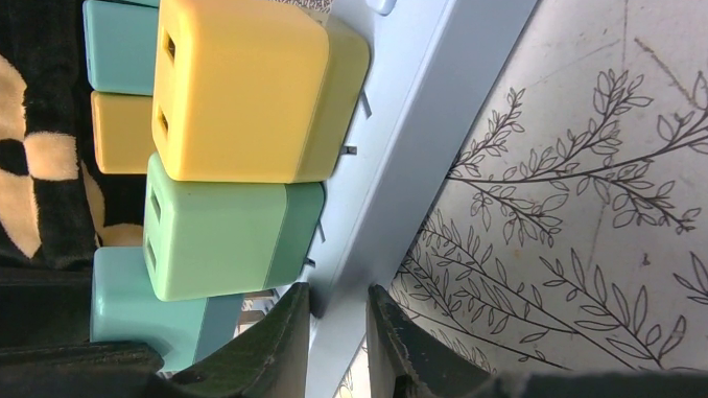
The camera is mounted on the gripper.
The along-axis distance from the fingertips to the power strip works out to 1.3 cm.
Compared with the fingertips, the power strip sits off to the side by 2.2 cm to the right.
